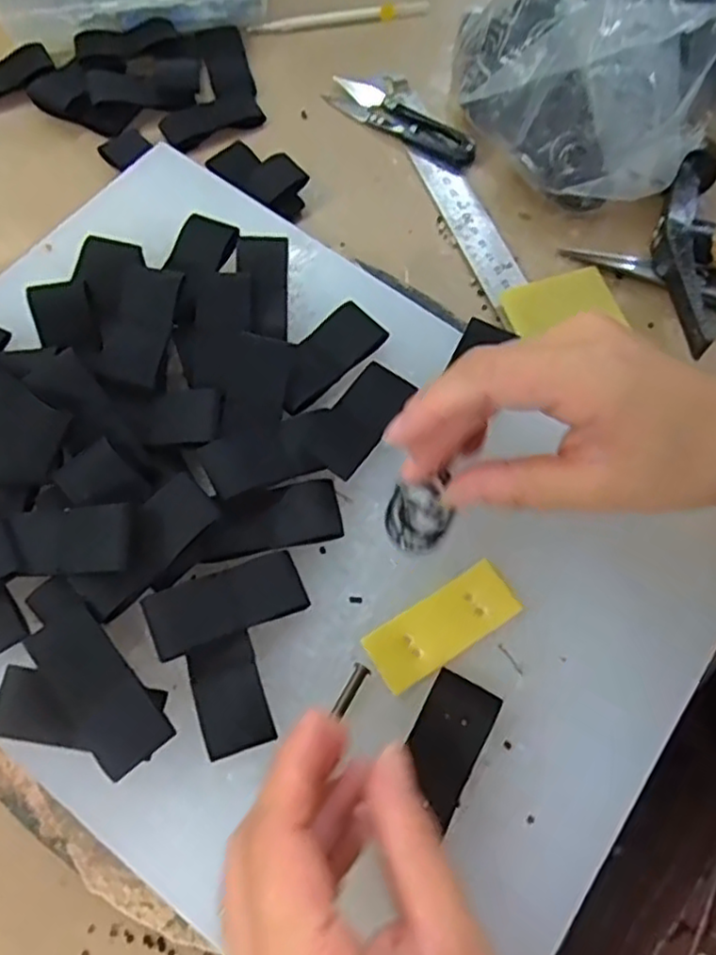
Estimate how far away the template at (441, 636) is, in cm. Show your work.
Edge pixels: (375, 669), (507, 584)
Actual span ≈ 6.2 cm
Apparent span = √((507 - 375)² + (669 - 584)²) = 157 px
Focal length ≈ 690 px
Depth = focal length × actual span / apparent span = 690 × 6.2 / 157 = 27.2 cm
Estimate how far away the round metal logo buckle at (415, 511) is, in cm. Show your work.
Edge pixels: (446, 469), (401, 550)
Actual span ≈ 3.6 cm
Apparent span = √((446 - 401)² + (550 - 469)²) = 93 px
Depth = focal length × actual span / apparent span = 690 × 3.6 / 93 = 26.7 cm
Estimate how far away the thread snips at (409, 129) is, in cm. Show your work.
Edge pixels: (333, 81), (475, 153)
Actual span ≈ 10.0 cm
Apparent span = √((475 - 333)² + (153 - 81)²) = 159 px
Depth = focal length × actual span / apparent span = 690 × 10.0 / 159 = 43.4 cm
